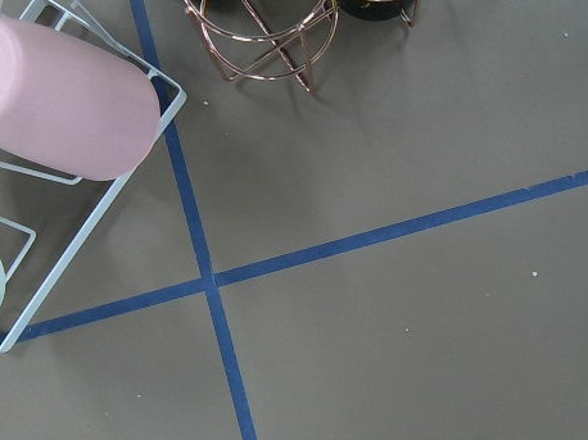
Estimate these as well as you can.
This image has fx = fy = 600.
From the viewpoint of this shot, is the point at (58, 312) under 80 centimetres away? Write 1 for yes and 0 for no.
1
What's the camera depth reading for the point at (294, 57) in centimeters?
43.5
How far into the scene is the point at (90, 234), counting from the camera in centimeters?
43.1
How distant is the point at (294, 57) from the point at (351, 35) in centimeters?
4.4
